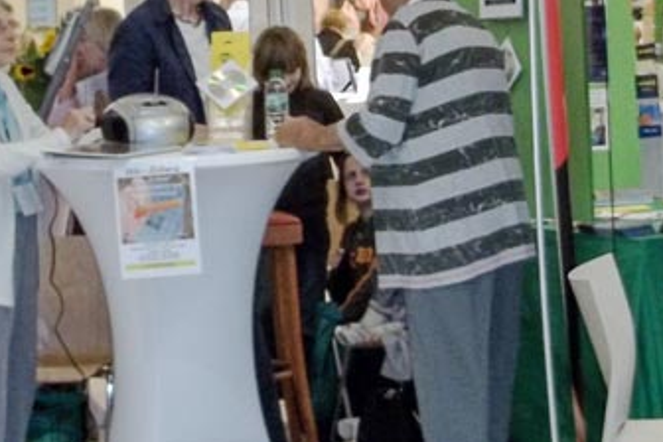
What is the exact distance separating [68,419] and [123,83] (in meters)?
1.32

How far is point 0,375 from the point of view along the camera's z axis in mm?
4923

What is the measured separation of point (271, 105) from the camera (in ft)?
17.3

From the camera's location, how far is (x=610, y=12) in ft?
16.0

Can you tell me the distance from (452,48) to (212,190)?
0.67 meters

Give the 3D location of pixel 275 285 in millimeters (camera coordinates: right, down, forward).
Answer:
(-170, 194, 5824)

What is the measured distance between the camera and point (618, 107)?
4.95m

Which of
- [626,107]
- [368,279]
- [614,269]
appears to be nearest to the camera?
[614,269]

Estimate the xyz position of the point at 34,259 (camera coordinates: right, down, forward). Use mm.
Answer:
(-779, 101, 5033)

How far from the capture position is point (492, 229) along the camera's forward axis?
451 centimetres

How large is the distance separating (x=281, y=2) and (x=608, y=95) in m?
3.89

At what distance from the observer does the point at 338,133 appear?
453 cm

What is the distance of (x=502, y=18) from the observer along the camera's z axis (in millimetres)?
4992

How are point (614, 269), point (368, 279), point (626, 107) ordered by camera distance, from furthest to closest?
point (368, 279) > point (626, 107) > point (614, 269)

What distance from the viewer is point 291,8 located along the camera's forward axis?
8624mm

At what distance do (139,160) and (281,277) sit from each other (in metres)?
1.35

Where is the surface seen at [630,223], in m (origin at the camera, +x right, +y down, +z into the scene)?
(0.75, 0.01, 4.86)

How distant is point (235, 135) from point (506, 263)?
2.61 feet

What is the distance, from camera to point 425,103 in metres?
4.48

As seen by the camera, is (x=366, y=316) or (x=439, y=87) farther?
(x=366, y=316)

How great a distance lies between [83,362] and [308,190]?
958 mm

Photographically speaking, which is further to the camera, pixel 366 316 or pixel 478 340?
pixel 366 316

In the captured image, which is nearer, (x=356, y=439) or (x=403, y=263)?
(x=403, y=263)
